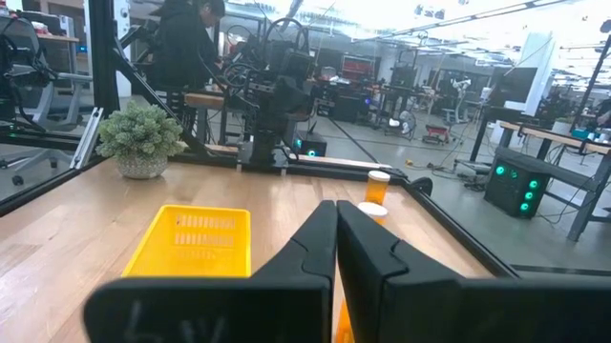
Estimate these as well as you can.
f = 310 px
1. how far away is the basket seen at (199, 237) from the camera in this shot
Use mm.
409 millimetres.
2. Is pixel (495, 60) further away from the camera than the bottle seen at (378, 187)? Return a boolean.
True
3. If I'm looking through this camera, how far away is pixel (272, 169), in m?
0.739 metres.
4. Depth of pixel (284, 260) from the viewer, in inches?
2.6 inches.
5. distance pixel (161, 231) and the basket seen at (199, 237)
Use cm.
5.1 centimetres.
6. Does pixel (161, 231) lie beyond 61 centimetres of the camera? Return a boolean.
False
